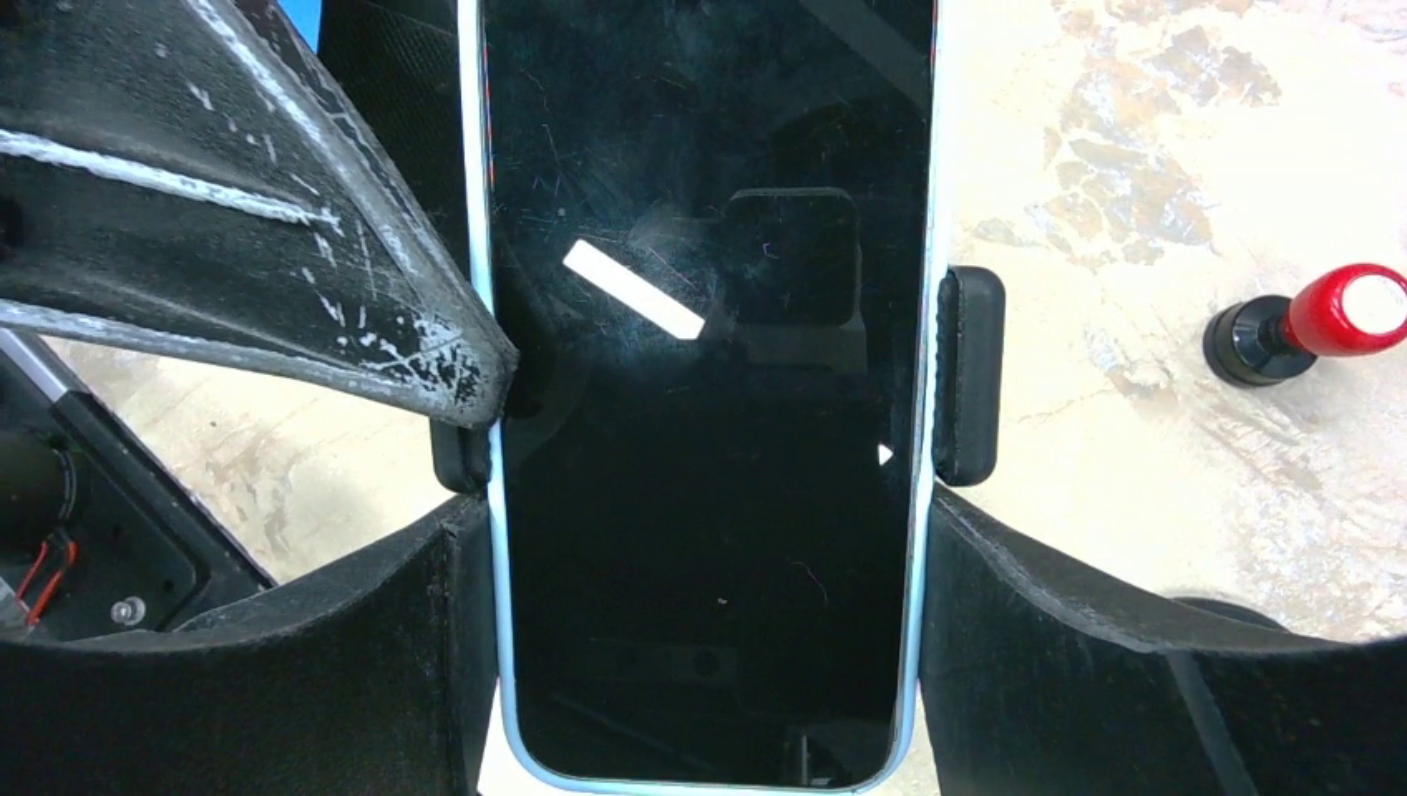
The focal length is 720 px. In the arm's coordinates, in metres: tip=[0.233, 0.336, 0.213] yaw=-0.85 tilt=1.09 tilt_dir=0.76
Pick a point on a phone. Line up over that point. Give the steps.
Phone: pixel (701, 169)
Where the gripper would land: (709, 483)
Gap right in the picture ≈ 0.003 m
Gap up in the picture ≈ 0.044 m
Picture right, in the arm's axes = (cos(yaw), sin(yaw)) = (cos(-0.85), sin(-0.85)) = (0.660, -0.751)
Picture up, in the arm's axes = (-sin(yaw), cos(yaw)) = (0.751, 0.660)
Move = gap right × picture right + gap up × picture up = 0.003 × (0.660, -0.751) + 0.044 × (0.751, 0.660) = (0.035, 0.027) m
New position = tip + move = (0.233, 0.336) + (0.035, 0.027) = (0.268, 0.363) m
Length of the move = √(0.035² + 0.027²) = 0.044 m
Lined up before the move (within 0.02 m)? 0.044 ≥ 0.02, so no
